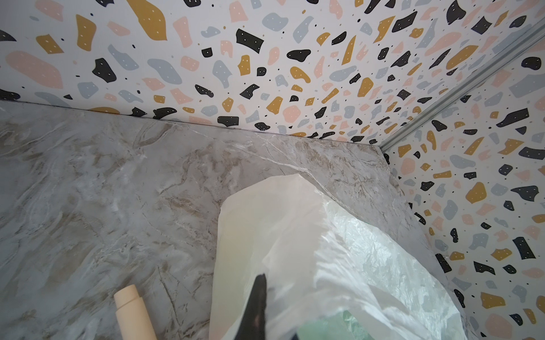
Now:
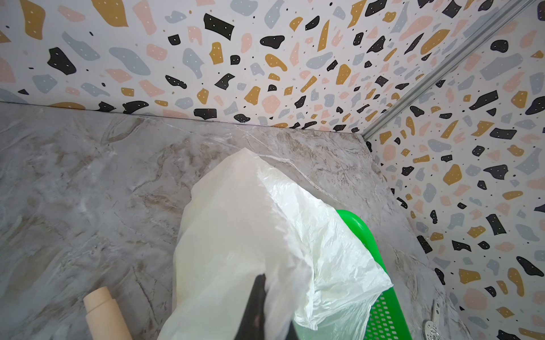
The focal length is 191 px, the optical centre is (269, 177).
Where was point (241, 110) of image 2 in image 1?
[262, 119]
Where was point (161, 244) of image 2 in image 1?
[184, 246]
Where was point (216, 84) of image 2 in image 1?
[241, 94]
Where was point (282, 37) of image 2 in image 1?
[308, 51]
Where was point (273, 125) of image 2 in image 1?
[292, 134]
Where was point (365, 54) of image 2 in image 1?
[389, 68]
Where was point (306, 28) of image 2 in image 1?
[333, 43]
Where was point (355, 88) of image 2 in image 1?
[376, 101]
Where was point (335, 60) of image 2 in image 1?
[358, 74]
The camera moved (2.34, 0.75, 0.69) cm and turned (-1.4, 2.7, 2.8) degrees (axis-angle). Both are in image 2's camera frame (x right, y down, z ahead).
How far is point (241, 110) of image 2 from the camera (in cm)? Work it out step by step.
Same point in image 1: (262, 119)
Lens distortion: small
Corrected for the turn = (262, 119) rotated by (1.4, -2.7, -2.8) degrees = (250, 114)
Parallax in x = 250 - 241 = 9 px, too small to triangulate
Depth by eye: about 50.3 cm
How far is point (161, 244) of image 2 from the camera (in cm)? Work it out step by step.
Same point in image 1: (184, 246)
Lens distortion: small
Corrected for the turn = (184, 246) rotated by (1.4, -2.7, -2.8) degrees = (177, 247)
Parallax in x = 177 - 161 = 16 px
Pixels from centre = 177 - 269 = -92 px
Depth = (focal length * move right - pixels from centre * move ahead) / parallax = (191 * 2.34 - (-92) * 0.69) / 16 = (446.94 - (-63.48)) / 16 = 510.42 / 16 = 31.9 cm
